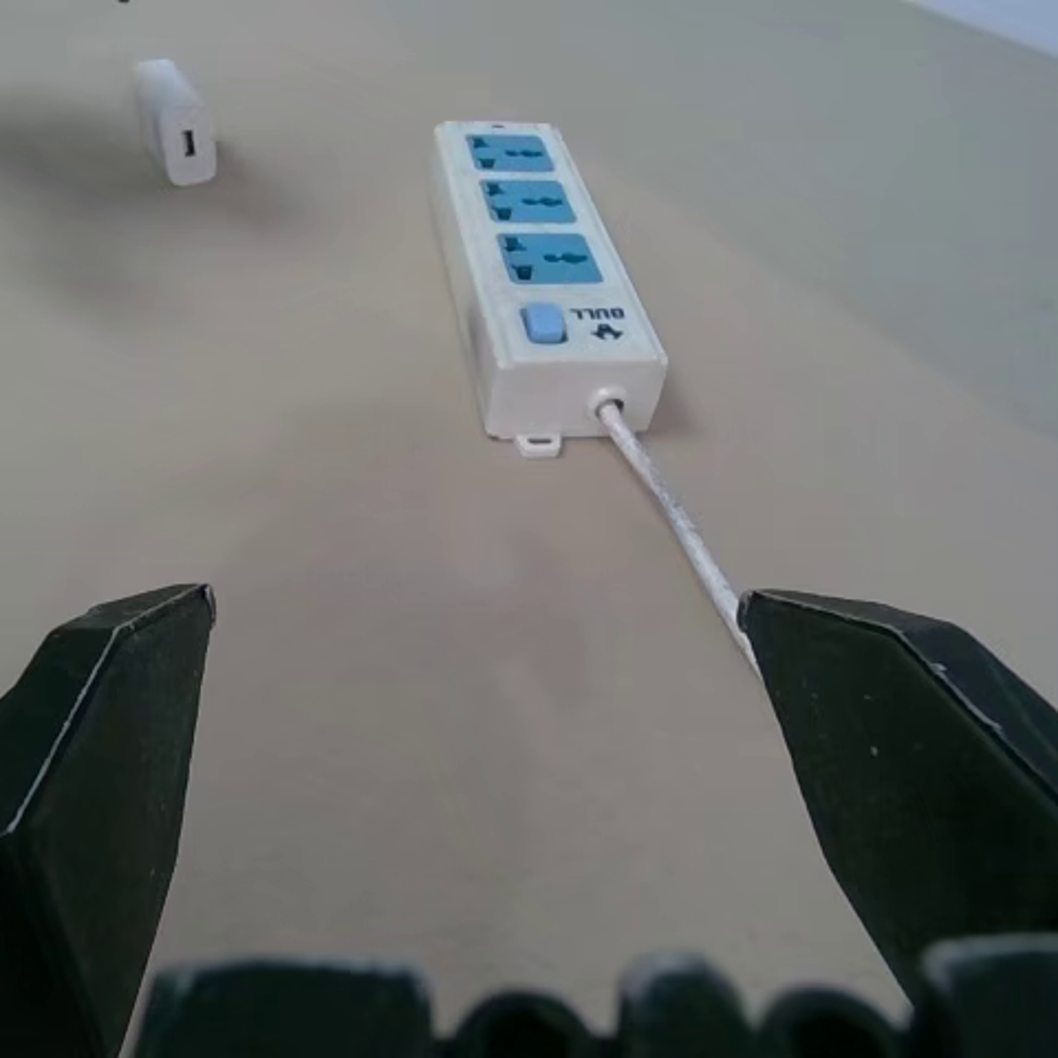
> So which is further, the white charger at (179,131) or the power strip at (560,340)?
I'd go with the white charger.
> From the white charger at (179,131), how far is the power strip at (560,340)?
Estimated: 20.2 centimeters.
